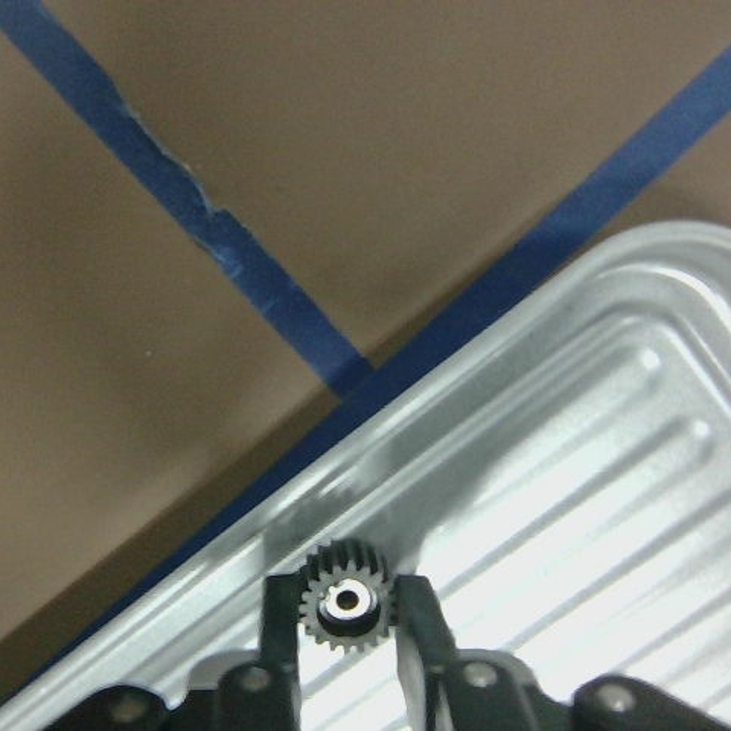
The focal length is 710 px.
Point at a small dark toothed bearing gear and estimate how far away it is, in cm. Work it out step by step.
Location: (346, 600)
Opposite edges: (345, 539), (345, 651)
Size in pixels = 651 - 539 = 112 px
Actual size ~ 2.2 cm
Distance = focal length * actual size / size in pixels = 710 * 2.2 / 112 = 13.9 cm
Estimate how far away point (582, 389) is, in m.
0.150
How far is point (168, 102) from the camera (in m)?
0.144
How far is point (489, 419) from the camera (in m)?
0.152
